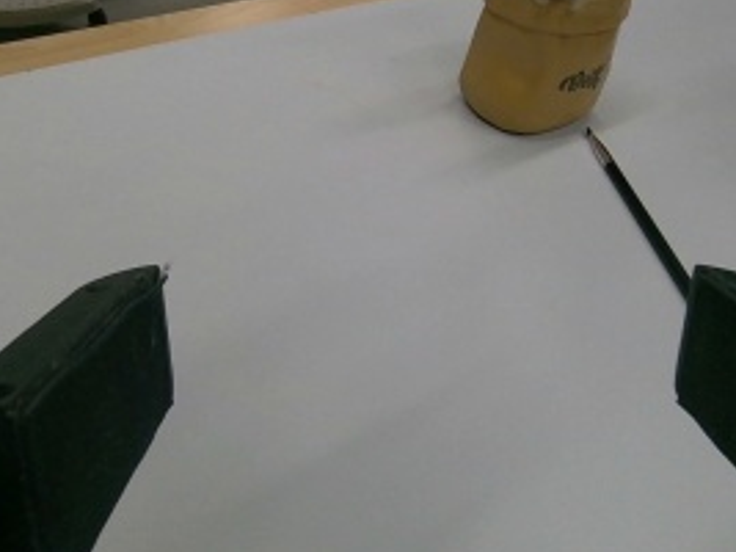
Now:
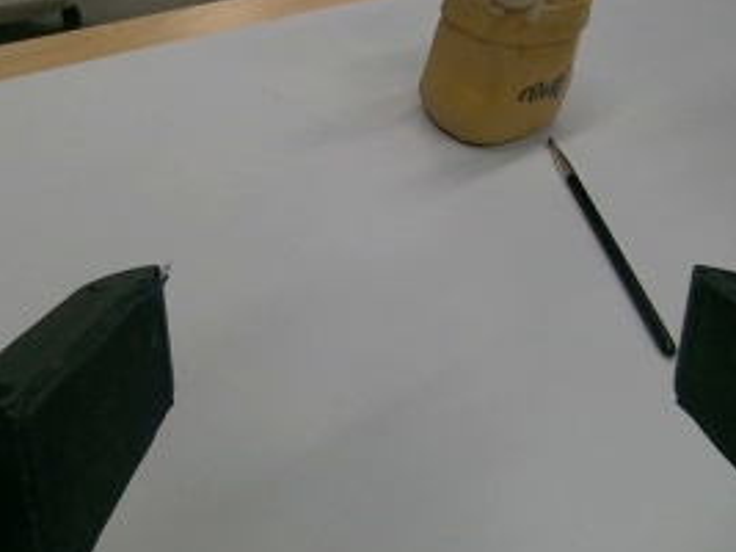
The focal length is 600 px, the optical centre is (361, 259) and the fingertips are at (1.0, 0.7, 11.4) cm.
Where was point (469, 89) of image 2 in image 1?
[511, 78]
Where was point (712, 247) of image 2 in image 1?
out of view
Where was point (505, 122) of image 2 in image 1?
[546, 111]
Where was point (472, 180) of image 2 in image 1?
[510, 169]
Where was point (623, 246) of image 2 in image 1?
[664, 232]
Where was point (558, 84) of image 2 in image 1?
[597, 74]
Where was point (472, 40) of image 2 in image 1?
[515, 28]
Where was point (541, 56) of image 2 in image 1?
[583, 46]
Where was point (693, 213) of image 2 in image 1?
[732, 202]
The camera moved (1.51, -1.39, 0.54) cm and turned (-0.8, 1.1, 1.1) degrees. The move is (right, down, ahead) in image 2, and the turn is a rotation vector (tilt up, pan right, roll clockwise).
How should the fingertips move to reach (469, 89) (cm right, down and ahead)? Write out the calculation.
In image 1: (511, 78)
Lens distortion: small
Without the rotation = (511, 78) rotated by (0.8, -1.1, -1.1) degrees = (496, 67)
Disparity in x = 496 - 469 = 27 px
Pixels from centre = 496 - 361 = 135 px
Depth = (focal length * move right - pixels from centre * move ahead) / disparity = (600 * 1.51 - 135 * 0.54) / 27 = (906 - 72.9) / 27 = 833.1 / 27 = 30.9 cm
Right of the camera = (x - centre x) * depth / focal length = (469 - 361) * 30.9 / 600 = 5.6 cm
Down from the camera = (y - centre y) * depth / focal length = (89 - 259) * 30.9 / 600 = -8.8 cm
Offset = (right, down, depth) - fingertips = (5.6, -8.8, 30.9) - (1.0, 0.7, 11.4) = (4.6, -9.5, 19.5) cm
Between the fingers? no
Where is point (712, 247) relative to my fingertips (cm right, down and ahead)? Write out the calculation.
In image 1: out of view, so can't triangulate
Depth by eye: about 28.7 cm
Right of the camera = (x - centre x) * depth / focal length = (712 - 361) * 28.7 / 600 = 16.8 cm
Down from the camera = (y - centre y) * depth / focal length = (247 - 259) * 28.7 / 600 = -0.6 cm
Offset = (right, down, depth) - fingertips = (16.8, -0.6, 28.7) - (1.0, 0.7, 11.4) = (15.8, -1.3, 17.3) cm
Between the fingers? no
